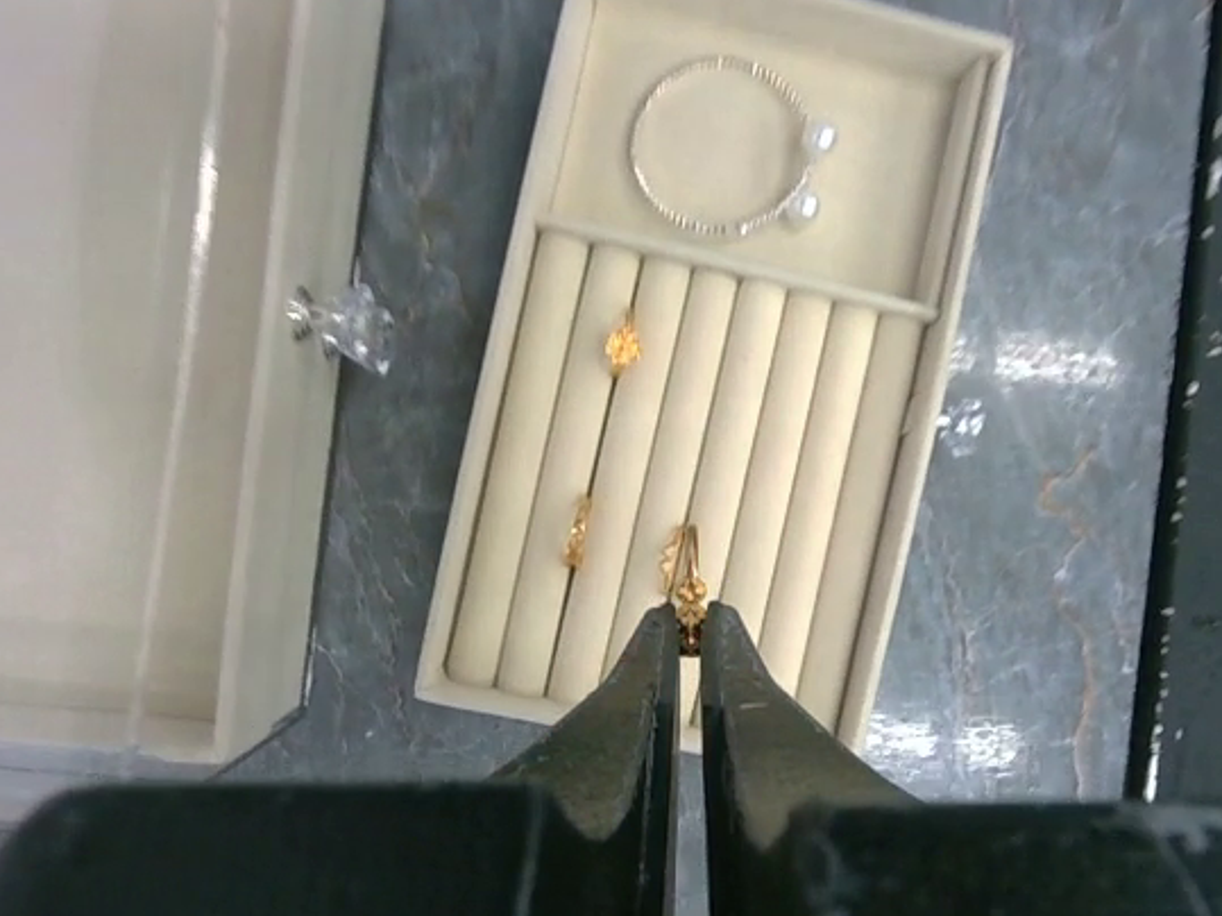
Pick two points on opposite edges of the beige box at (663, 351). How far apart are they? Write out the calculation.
Actual size ≈ 13.2 cm
Edges: (496, 315), (936, 412)
Apparent size = √((936 - 496)² + (412 - 315)²) = 451 px
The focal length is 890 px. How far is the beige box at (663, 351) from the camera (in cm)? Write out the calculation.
Depth = focal length · actual size / apparent size = 890 · 13.2 / 451 = 26.0 cm
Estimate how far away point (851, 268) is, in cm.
28.7
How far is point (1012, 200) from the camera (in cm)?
29.6
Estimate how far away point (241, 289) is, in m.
0.231
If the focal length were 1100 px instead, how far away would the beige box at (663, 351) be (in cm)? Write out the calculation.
Depth = focal length · actual size / apparent size = 1100 · 13.2 / 451 = 32.2 cm
